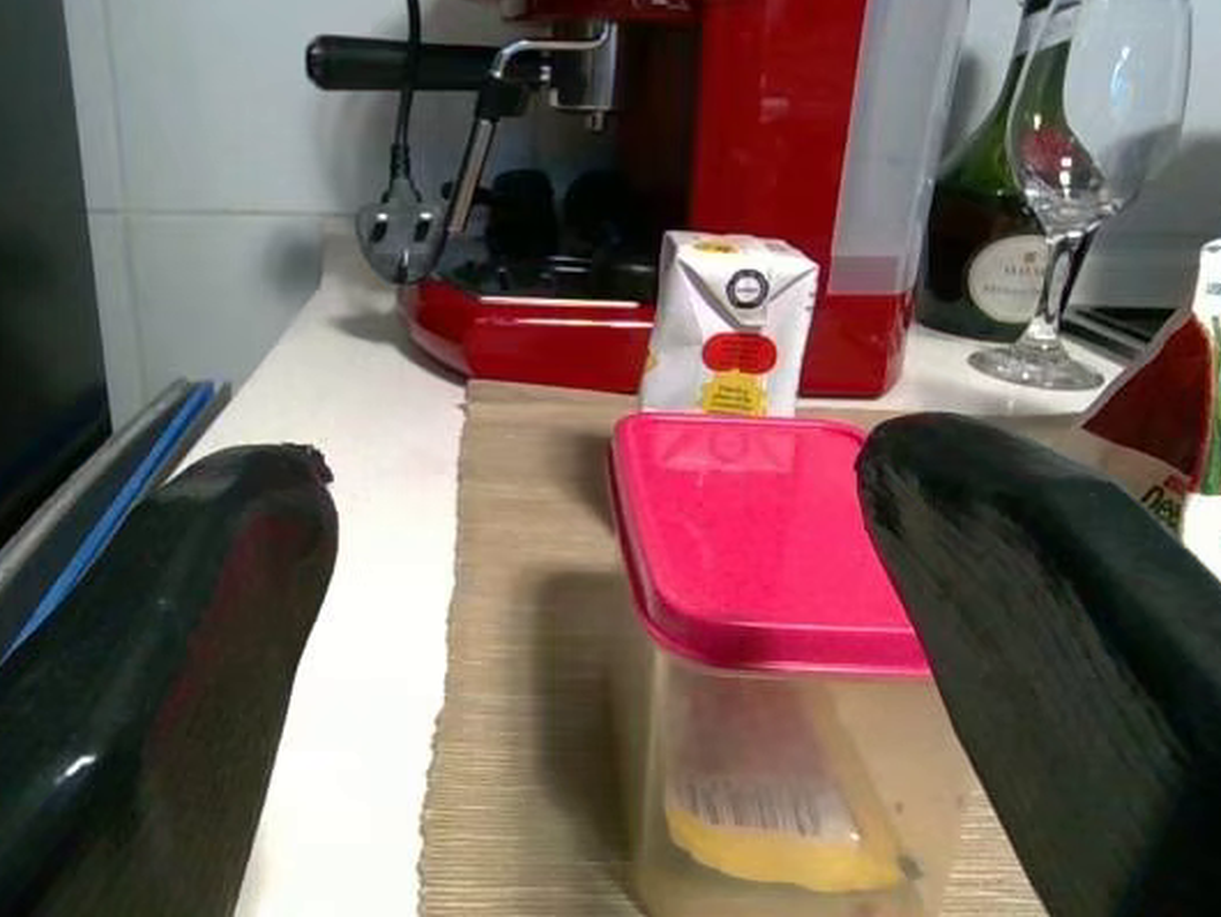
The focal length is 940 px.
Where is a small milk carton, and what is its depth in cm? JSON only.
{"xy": [726, 326], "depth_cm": 27.8}
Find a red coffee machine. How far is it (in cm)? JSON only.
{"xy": [703, 67], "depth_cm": 41.9}
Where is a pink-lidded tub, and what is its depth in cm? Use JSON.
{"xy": [777, 667], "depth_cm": 14.6}
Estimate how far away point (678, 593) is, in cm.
15.3
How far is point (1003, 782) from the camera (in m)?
0.079
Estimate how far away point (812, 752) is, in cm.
15.8
